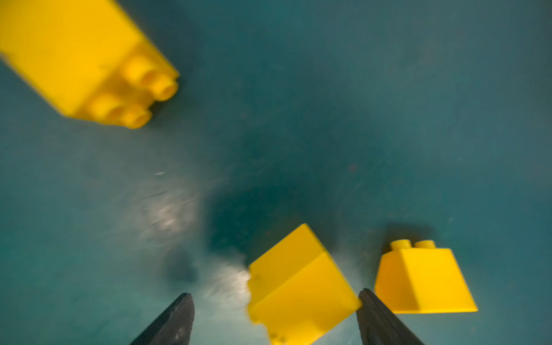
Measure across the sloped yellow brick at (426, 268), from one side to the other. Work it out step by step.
Physical span ≈ 3.6 cm
Edges: (426, 240), (426, 313)
Apparent span = 313 - 240 = 73 px
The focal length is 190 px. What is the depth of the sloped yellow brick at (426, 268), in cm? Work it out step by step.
Distance from the camera = focal length × physical span / apparent span = 190 × 3.6 / 73 = 9.4 cm
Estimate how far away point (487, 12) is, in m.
0.10
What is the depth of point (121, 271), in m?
0.10
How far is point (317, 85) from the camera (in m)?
0.09
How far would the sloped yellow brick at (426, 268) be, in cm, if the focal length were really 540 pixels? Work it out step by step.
Distance from the camera = focal length × physical span / apparent span = 540 × 3.6 / 73 = 26.6 cm
